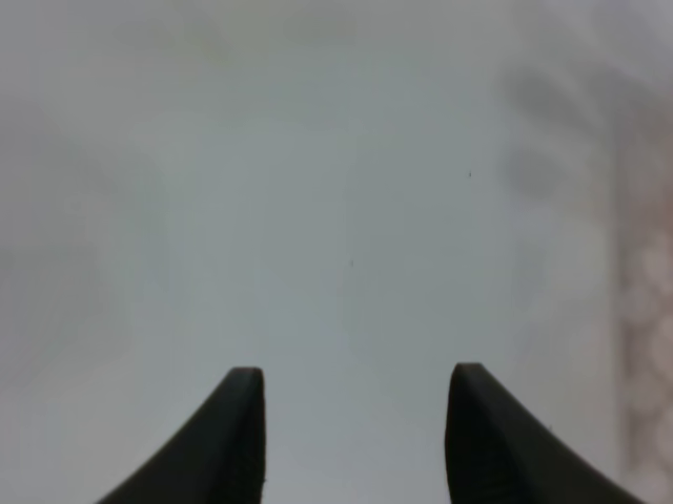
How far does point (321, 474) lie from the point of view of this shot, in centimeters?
About 24.4 cm from the camera.
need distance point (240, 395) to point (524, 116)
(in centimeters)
About 20.8 cm apart.
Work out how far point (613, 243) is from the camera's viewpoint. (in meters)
That's 0.264 m.
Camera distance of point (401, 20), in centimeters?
Close to 27.8 cm.
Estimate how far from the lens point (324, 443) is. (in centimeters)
Estimated at 24.6 cm.
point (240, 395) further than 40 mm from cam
yep
